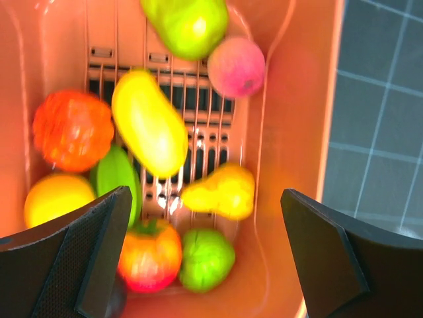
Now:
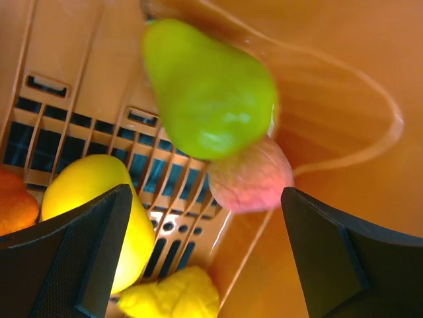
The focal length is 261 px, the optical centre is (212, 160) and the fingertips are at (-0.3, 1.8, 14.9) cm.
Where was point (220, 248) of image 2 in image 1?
[247, 147]
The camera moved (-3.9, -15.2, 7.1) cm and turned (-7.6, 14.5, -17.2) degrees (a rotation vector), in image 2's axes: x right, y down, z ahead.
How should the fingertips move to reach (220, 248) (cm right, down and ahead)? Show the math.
In image 1: (247, 147)
Lens distortion: small
With the camera's turn undone = (247, 147) rotated by (7.6, -14.5, 17.2) degrees = (189, 113)
Parallax in y = 113 − 248 = -135 px
Pixels from centre = 113 − 160 = -47 px
Depth = (focal length × move down − pixels from centre × move ahead) ÷ parallax = (261 × (-15.2) − (-47) × 7.1) ÷ (-135) = (-3967.2 − (-333.7)) ÷ (-135) = -3633.5 ÷ (-135) = 26.9 cm
Right of the camera = (x − centre x) × depth ÷ focal length = (220 − 212) × 26.9 ÷ 261 = 0.8 cm
Down from the camera = (y − centre y) × depth ÷ focal length = (248 − 160) × 26.9 ÷ 261 = 9.1 cm
Offset = (right, down, depth) − fingertips = (0.8, 9.1, 26.9) − (-0.3, 1.8, 14.9) = (1.1, 7.3, 12.0) cm
Between the fingers? no
